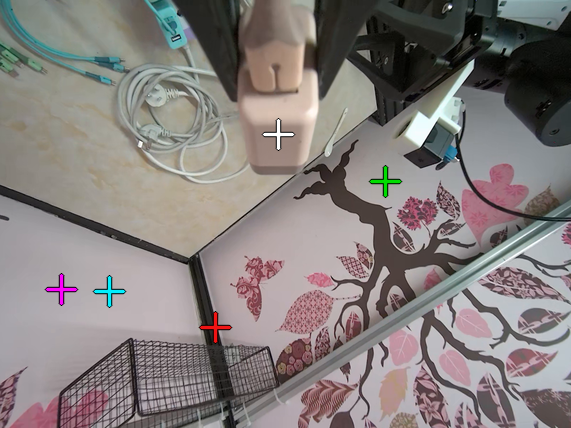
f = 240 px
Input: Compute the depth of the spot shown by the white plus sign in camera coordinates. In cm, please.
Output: 7.9
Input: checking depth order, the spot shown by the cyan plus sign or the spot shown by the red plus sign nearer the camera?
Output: spot shown by the cyan plus sign
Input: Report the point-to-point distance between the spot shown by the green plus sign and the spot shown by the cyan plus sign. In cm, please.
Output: 72.8
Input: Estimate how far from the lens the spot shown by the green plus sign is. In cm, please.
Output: 66.9
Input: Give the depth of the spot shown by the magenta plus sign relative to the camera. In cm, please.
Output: 44.1
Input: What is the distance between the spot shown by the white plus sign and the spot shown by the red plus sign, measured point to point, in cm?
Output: 73.2
